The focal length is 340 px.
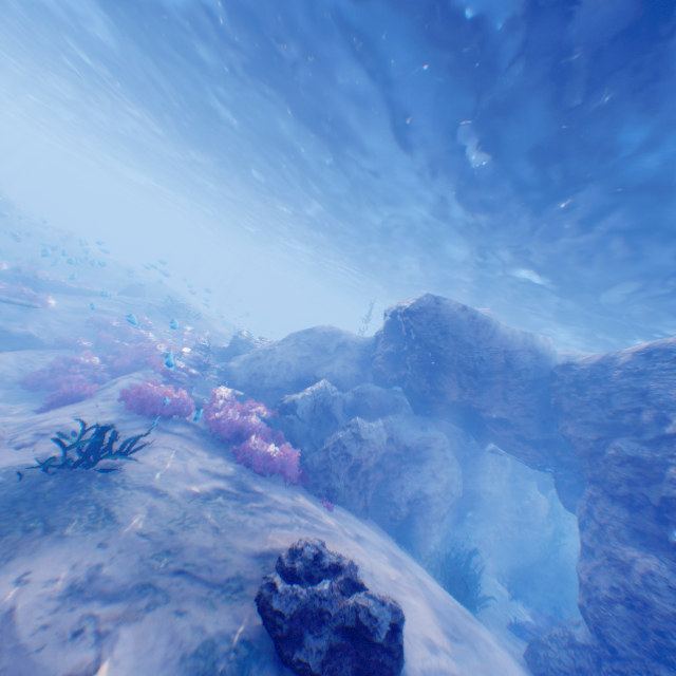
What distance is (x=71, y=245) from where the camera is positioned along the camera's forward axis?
99.4 ft

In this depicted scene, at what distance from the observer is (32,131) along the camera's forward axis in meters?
50.9

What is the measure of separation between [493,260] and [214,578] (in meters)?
16.6

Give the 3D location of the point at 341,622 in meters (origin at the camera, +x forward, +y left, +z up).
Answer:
(4.05, -0.04, -3.41)

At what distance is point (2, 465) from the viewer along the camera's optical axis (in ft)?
19.9

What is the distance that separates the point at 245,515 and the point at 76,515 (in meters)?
2.55

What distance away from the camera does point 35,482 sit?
5.63 m

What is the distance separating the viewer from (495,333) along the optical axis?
10.5 m

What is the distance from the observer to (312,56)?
32.2 ft

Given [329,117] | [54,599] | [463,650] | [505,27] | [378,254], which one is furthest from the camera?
[378,254]

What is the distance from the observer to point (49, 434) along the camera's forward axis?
7543 mm

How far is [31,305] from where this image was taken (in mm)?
14922

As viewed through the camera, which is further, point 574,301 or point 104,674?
point 574,301

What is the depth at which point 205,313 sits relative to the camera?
26.9m

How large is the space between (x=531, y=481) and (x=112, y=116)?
116 ft

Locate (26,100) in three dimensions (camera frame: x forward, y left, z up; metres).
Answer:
(33.25, 30.60, 23.33)

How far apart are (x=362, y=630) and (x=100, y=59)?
2456 centimetres

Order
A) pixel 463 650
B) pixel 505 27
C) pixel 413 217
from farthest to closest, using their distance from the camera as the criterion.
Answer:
pixel 413 217
pixel 505 27
pixel 463 650

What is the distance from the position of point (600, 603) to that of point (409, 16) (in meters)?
13.0

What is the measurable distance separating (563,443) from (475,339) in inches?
164

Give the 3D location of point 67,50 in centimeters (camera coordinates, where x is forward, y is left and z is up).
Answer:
(1759, 1410, 1498)

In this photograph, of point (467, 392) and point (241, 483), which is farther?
point (467, 392)

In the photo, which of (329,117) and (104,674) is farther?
(329,117)
